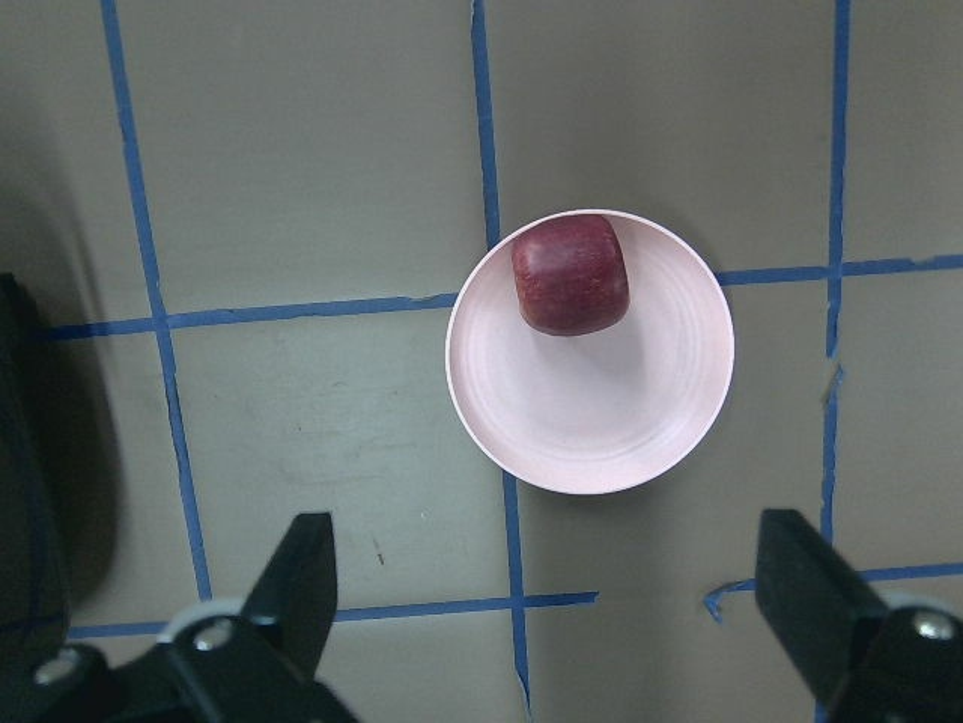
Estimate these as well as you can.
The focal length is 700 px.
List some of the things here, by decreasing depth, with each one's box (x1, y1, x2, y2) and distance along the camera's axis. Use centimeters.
- pink plate: [445, 209, 734, 494]; 50.5 cm
- black object: [0, 274, 68, 673]; 47.7 cm
- red apple: [512, 214, 629, 336]; 41.2 cm

